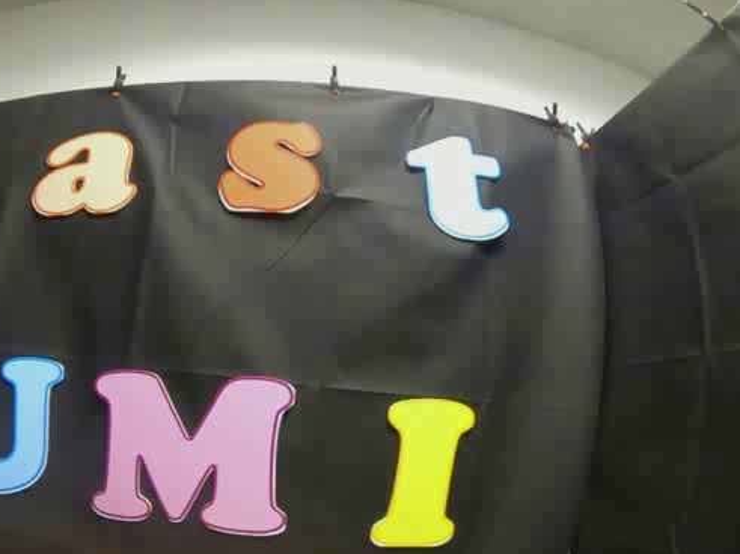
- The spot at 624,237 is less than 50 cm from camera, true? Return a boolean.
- false
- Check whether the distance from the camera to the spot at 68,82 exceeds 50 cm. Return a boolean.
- true
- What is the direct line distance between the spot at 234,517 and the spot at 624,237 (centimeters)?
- 98.2 cm
